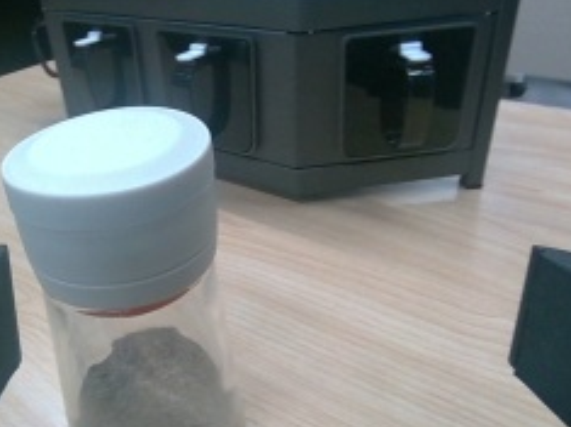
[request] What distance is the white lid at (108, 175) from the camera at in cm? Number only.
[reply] 13.6
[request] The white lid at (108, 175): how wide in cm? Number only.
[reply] 5.4
